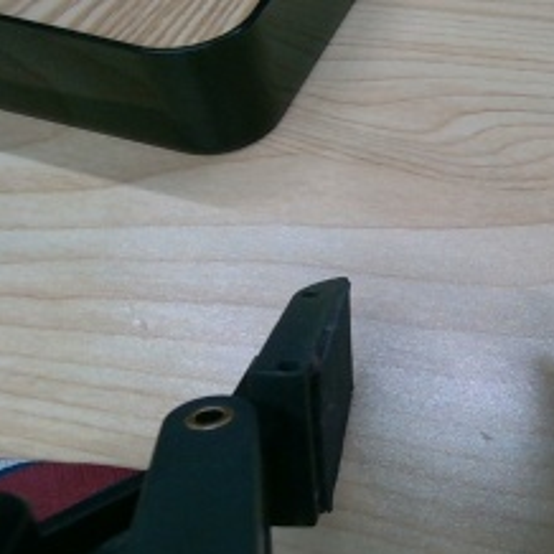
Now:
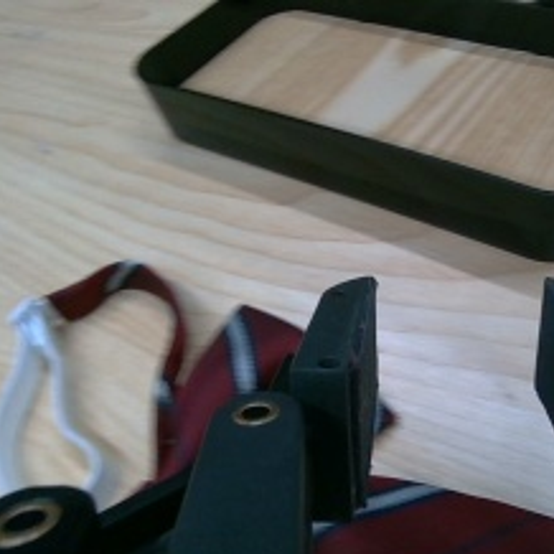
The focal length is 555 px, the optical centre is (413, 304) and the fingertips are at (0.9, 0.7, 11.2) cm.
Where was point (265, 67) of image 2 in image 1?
out of view
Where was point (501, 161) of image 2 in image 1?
[154, 32]
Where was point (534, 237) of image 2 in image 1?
[179, 121]
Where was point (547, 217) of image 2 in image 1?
[174, 86]
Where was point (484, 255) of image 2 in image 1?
[131, 155]
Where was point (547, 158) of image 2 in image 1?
[207, 25]
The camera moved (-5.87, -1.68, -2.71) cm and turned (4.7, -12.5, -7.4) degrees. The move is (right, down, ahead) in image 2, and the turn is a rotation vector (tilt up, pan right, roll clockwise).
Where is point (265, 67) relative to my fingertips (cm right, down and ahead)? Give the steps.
Match in image 1: out of view, so can't triangulate
Estimated depth ≈ 25.0 cm
Right of the camera = (x - centre x) × depth / focal length = (265 - 413) × 25.0 / 555 = -6.7 cm
Down from the camera = (y - centre y) × depth / focal length = (67 - 304) × 25.0 / 555 = -10.7 cm
Offset = (right, down, depth) - fingertips = (-6.7, -10.7, 25.0) - (0.9, 0.7, 11.2) = (-7.6, -11.4, 13.8) cm
Between the fingers? no
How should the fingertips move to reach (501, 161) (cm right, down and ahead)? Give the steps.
Match in image 1: (154, 32)
Lens distortion: small
Without the rotation = (154, 32) rotated by (-4.7, 12.5, 7.4) degrees = (326, 81)
Shift in x = 326 - 501 = -175 px
Pixels from centre = 326 - 413 = -87 px
Depth = (focal length × move right - pixels from centre × move ahead) / shift = (555 × (-5.87) - (-87) × (-2.71)) / (-175) = (-3257.85 - 235.77) / (-175) = -3493.62 / (-175) = 20.0 cm
Right of the camera = (x - centre x) × depth / focal length = (501 - 413) × 20.0 / 555 = 3.2 cm
Down from the camera = (y - centre y) × depth / focal length = (161 - 304) × 20.0 / 555 = -5.2 cm
Offset = (right, down, depth) - fingertips = (3.2, -5.2, 20.0) - (0.9, 0.7, 11.2) = (2.3, -5.9, 8.8) cm
Between the fingers? no
